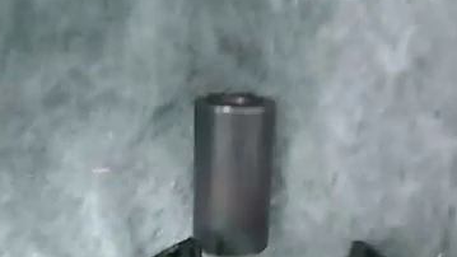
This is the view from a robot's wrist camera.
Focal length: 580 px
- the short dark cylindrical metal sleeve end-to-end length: 39 millimetres
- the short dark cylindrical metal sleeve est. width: 19 millimetres
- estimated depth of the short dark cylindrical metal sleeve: 135 millimetres
